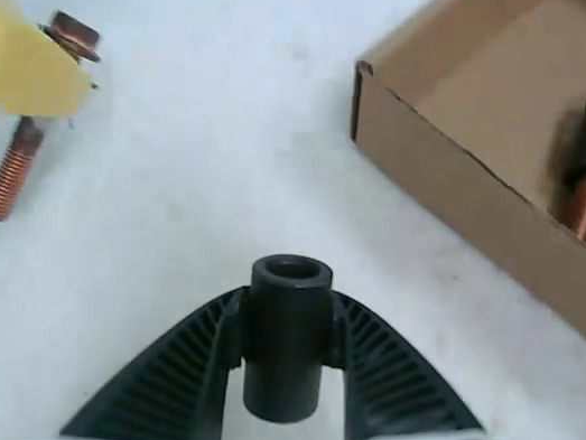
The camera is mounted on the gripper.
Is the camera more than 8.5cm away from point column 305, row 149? yes
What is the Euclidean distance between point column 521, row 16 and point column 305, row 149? about 13.3cm
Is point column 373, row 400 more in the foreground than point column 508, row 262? yes
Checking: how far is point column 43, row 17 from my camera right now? about 24.4cm
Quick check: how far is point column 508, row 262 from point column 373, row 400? about 11.8cm
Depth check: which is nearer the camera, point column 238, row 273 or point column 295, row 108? point column 238, row 273
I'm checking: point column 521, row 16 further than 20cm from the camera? yes
